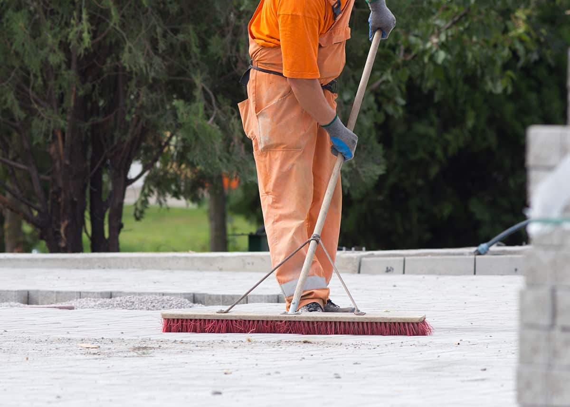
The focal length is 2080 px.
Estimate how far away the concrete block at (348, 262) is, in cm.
1860.9
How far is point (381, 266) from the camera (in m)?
18.59
